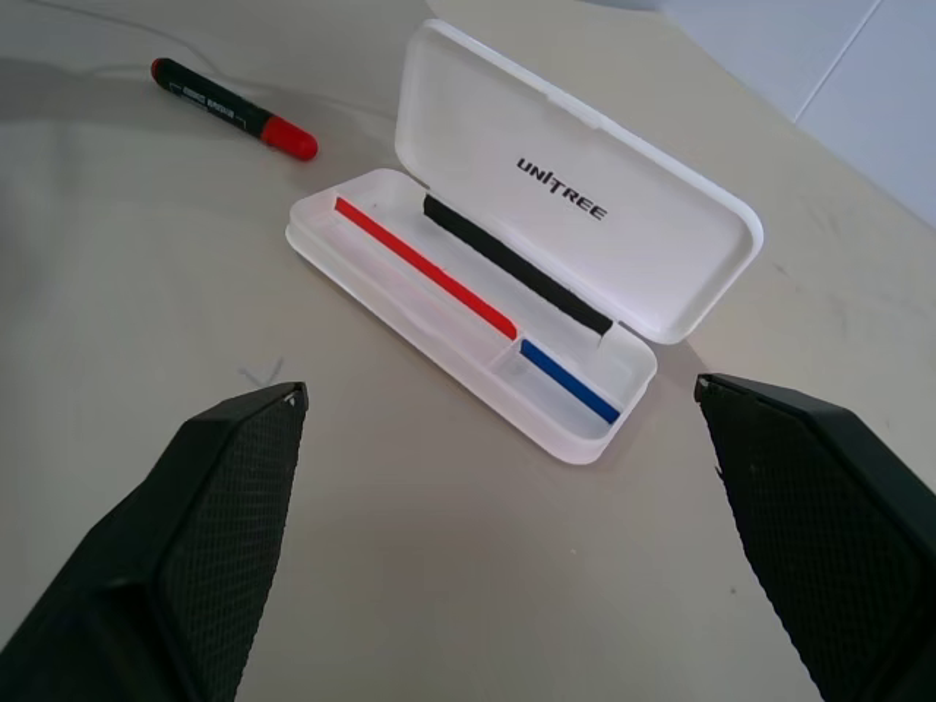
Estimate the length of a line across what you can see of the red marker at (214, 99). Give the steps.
True size ~ 12.0 cm
Endpoints: (152, 66), (316, 153)
Apparent size = sqrt((316 - 152)**2 + (153 - 66)**2) = 186 px
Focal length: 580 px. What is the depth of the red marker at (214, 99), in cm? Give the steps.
Depth = focal length * true size / apparent size = 580 * 12.0 / 186 = 37.4 cm
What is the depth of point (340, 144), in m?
0.377
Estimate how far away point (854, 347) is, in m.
0.372
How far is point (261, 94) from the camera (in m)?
0.391
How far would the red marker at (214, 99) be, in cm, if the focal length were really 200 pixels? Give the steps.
Depth = focal length * true size / apparent size = 200 * 12.0 / 186 = 12.9 cm
